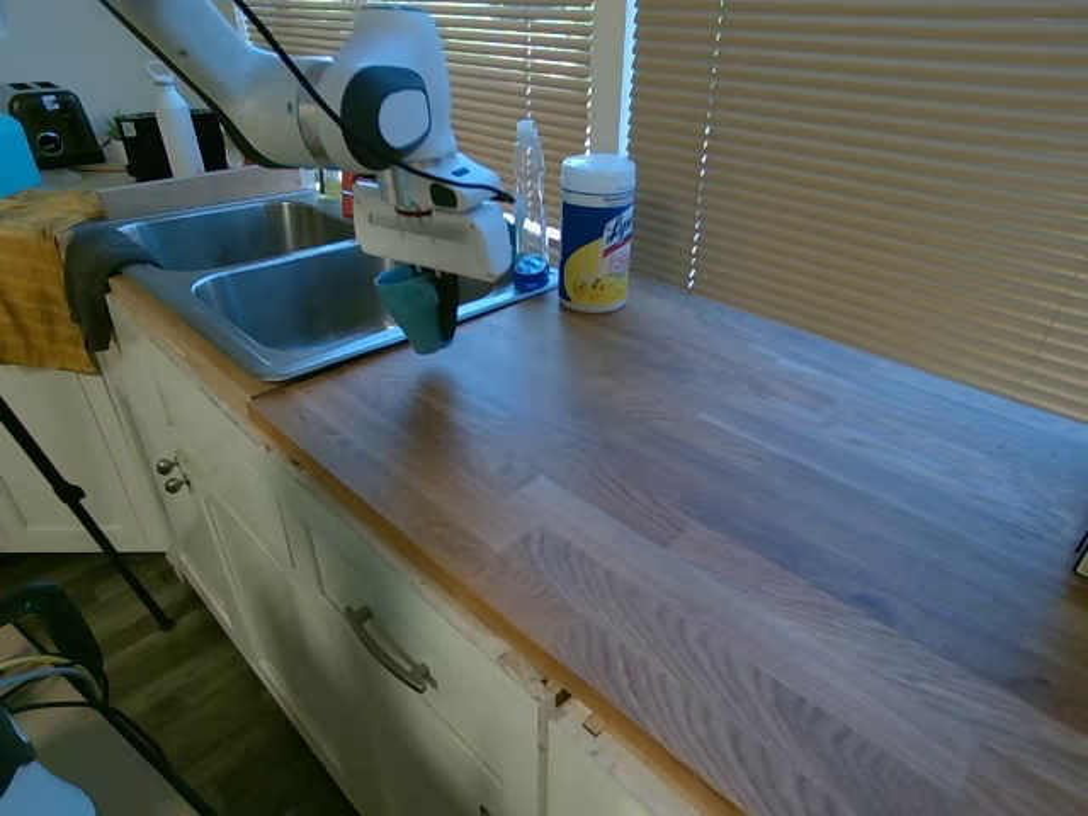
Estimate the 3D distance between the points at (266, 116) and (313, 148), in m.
0.05
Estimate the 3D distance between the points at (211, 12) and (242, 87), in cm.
5.9
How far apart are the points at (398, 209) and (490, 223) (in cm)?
10.7
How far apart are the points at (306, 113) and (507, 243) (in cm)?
22.8
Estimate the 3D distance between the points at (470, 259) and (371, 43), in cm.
21.7
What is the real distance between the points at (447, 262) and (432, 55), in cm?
20.0
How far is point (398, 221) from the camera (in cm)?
74.0
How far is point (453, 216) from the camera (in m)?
0.68
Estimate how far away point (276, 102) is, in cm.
57.0
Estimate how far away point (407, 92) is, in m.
0.58
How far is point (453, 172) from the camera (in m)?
0.67
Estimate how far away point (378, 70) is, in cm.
55.5
